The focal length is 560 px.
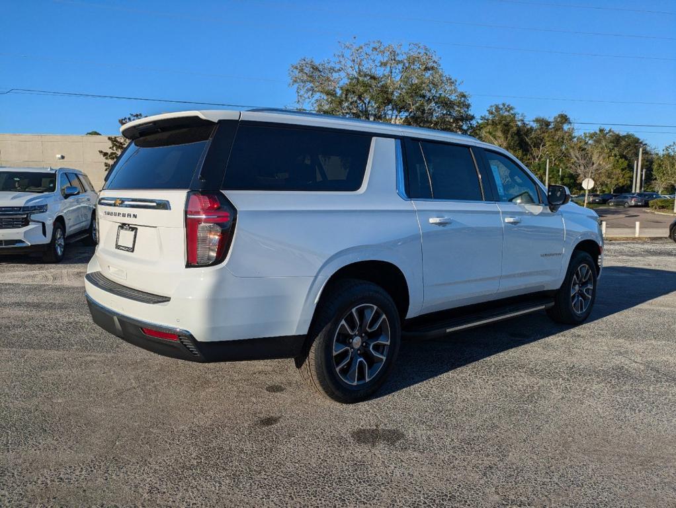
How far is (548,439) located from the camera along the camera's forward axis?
338 cm

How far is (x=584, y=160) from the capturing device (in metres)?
63.0

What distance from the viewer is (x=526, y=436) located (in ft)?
11.2

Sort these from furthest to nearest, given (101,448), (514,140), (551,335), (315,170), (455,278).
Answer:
(514,140) > (551,335) > (455,278) > (315,170) > (101,448)

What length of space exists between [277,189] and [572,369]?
9.78 ft

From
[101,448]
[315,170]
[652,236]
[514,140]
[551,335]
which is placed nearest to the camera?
[101,448]

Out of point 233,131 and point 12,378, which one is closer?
point 233,131

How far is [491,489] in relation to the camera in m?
2.81

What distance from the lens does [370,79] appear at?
32.8 m

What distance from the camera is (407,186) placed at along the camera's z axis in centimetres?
425

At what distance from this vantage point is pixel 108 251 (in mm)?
3967

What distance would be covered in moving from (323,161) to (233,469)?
2.02 meters

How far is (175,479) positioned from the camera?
286 centimetres

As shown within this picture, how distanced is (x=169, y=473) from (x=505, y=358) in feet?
10.3

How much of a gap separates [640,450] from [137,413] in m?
3.11

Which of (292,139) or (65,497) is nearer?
(65,497)

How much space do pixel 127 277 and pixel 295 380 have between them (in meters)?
1.50

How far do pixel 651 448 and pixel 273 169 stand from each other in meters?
2.82

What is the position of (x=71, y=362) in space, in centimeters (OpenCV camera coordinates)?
(-222, 91, 465)

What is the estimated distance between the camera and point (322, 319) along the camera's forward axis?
359 cm

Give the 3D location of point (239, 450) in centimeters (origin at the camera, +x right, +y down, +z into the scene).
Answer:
(-56, 112, 319)

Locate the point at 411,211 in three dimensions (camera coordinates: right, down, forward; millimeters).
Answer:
(550, -318, 4160)

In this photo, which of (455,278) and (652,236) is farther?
(652,236)
